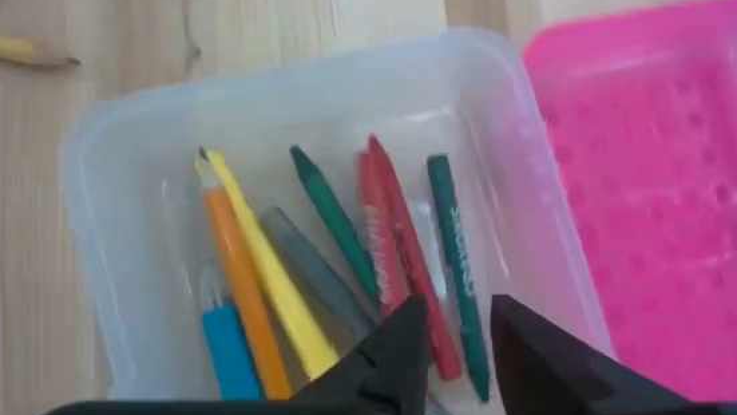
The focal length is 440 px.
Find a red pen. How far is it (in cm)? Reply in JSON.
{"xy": [446, 356], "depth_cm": 15.0}
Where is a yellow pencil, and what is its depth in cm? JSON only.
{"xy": [317, 354], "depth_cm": 13.8}
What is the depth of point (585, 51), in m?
0.178
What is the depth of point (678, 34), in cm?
18.3
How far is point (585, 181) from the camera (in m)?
0.175
